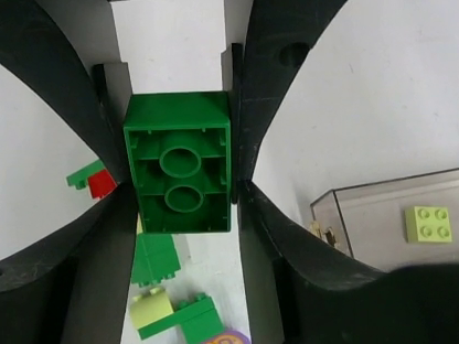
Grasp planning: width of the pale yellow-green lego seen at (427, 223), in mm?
It measures about 38 mm.
